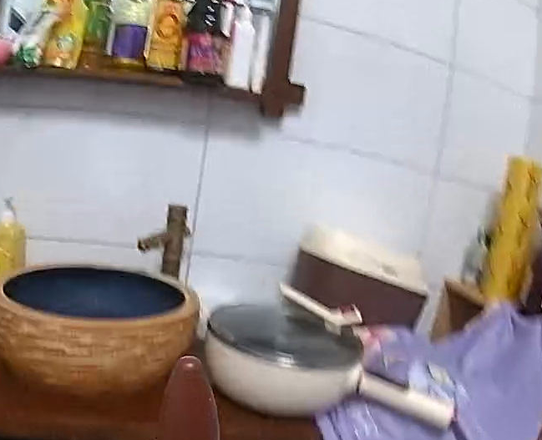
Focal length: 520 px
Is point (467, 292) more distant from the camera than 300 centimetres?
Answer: No
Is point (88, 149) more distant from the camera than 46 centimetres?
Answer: Yes
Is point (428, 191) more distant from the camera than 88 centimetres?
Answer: Yes
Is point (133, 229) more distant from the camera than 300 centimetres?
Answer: No
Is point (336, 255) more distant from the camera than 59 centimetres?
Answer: Yes
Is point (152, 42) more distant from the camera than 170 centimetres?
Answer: No
